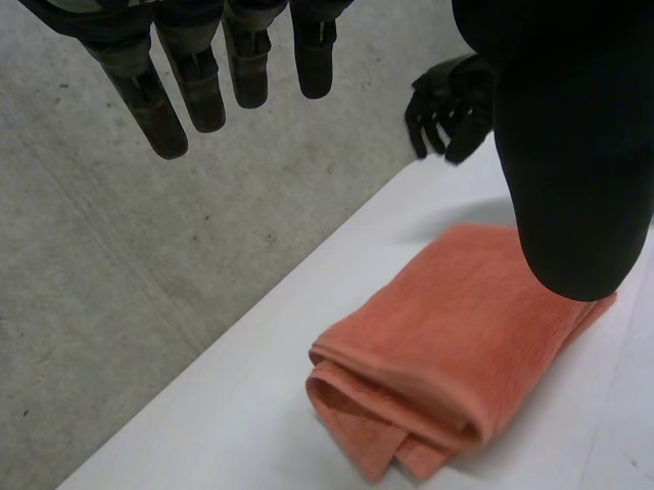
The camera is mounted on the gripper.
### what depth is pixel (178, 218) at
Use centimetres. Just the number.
63.0

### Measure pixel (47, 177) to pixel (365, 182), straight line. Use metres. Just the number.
0.580

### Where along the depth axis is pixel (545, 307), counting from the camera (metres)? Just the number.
0.269

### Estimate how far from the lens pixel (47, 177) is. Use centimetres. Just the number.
52.9

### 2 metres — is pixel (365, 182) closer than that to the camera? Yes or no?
yes

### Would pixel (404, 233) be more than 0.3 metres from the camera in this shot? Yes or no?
yes

